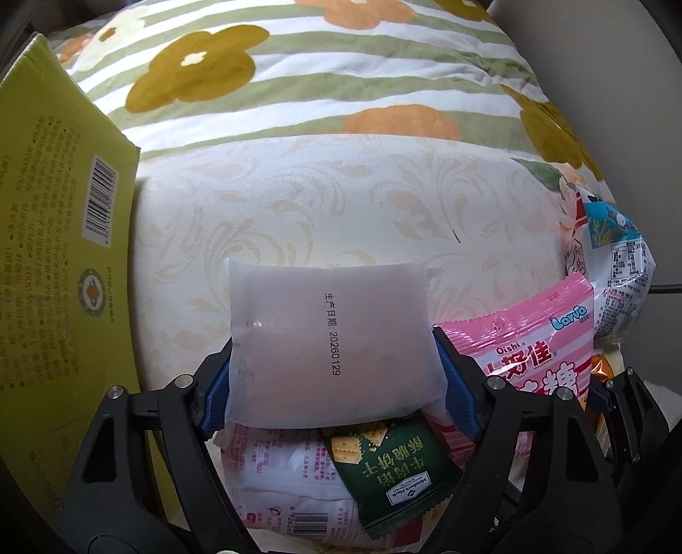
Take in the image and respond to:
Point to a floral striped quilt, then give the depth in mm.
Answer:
(320,85), 365 mm

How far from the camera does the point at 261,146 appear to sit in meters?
0.15

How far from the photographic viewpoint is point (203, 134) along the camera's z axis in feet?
1.06

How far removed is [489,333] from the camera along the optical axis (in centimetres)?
11.5

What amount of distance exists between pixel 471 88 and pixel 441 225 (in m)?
0.42

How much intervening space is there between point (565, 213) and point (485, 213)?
0.342ft

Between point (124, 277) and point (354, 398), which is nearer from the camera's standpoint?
point (354, 398)

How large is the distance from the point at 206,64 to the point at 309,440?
1.847 feet

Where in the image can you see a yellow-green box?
(51, 273)

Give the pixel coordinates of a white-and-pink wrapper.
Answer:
[281, 482]

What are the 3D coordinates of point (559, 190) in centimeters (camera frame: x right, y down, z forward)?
(19.7, -6.4, 17.0)

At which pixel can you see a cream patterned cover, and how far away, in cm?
(341, 205), 14.5 cm

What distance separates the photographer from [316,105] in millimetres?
355

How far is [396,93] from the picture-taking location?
1.250ft

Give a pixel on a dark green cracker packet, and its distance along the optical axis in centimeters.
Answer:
(394,475), 8.1 centimeters

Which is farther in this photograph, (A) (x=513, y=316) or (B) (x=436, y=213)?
(B) (x=436, y=213)

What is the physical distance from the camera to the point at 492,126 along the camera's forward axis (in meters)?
0.33

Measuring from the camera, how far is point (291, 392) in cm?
8.5

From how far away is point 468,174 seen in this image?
15.9 cm

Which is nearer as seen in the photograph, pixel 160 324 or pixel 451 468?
pixel 451 468

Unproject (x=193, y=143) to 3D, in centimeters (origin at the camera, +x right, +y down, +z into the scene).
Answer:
(-22.0, -17.6, 31.7)

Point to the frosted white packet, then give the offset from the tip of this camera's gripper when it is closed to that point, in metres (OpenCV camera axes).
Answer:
[328,345], offset (-0.004, -0.005, -0.039)

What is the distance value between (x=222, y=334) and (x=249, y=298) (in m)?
0.04
